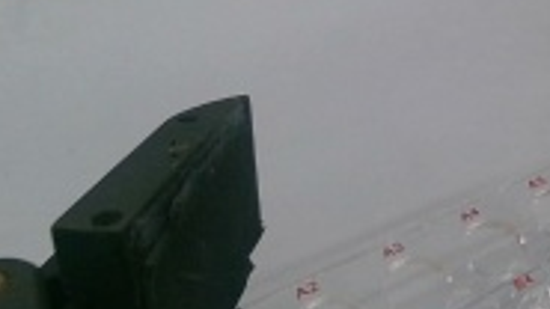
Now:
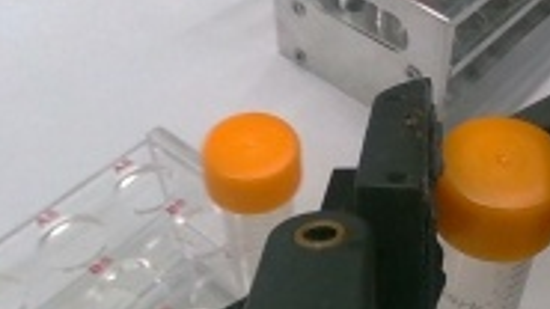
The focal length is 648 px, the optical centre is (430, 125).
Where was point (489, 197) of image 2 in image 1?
out of view
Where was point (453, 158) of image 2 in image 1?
out of view
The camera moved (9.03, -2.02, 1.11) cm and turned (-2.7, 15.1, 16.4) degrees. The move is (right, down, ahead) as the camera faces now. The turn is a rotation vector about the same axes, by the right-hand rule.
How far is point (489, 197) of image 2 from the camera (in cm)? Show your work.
Match in image 1: out of view, so can't triangulate
Estimated depth ≈ 8.8 cm
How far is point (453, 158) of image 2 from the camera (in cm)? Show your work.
Match in image 1: out of view, so can't triangulate
Estimated depth ≈ 9.3 cm
